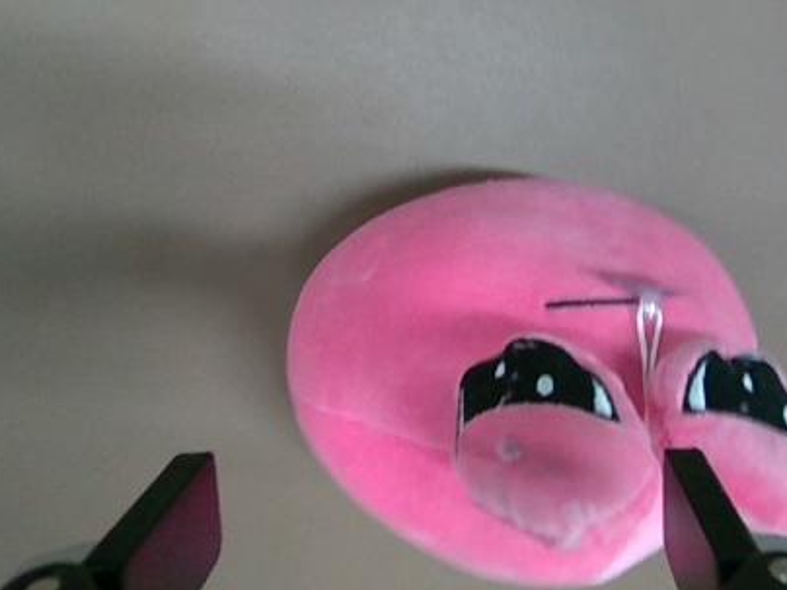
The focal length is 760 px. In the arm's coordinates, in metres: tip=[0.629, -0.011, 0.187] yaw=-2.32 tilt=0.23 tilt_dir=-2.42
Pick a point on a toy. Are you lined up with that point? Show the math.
Toy: pixel (507, 363)
Spot straight below the gripper: (398, 344)
Gap right in the picture ≈ 0.025 m
Gap up in the picture ≈ 0.007 m (as if seen from straight overhead; perspective puts the point's pixel below the landing spot)
Picture right, in the arm's axes = (cos(yaw), sin(yaw)) = (cos(-2.32), sin(-2.32)) = (-0.681, -0.732)
Picture up, in the arm's axes = (-sin(yaw), cos(yaw)) = (0.732, -0.681)
Move = gap right × picture right + gap up × picture up = 0.025 × (-0.681, -0.732) + 0.007 × (0.732, -0.681) = (-0.012, -0.023) m
Target = tip + move = (0.629, -0.011) + (-0.012, -0.023) = (0.617, -0.034) m
Distance to move = √((-0.012)² + (-0.023)²) = 0.026 m
Lined up (within 0.02 m)? 0.026 ≥ 0.02, so no
